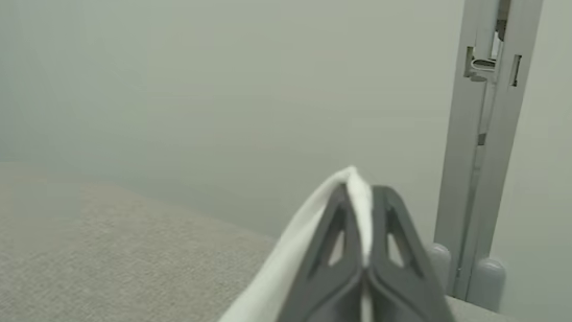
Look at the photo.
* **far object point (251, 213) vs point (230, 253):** point (251, 213)
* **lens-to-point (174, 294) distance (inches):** 15.7
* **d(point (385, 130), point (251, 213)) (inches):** 10.3
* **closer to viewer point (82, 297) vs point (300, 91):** point (82, 297)
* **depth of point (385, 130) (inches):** 24.7
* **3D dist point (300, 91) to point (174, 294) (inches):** 13.6
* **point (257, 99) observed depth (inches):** 27.9
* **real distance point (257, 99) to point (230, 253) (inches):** 11.9
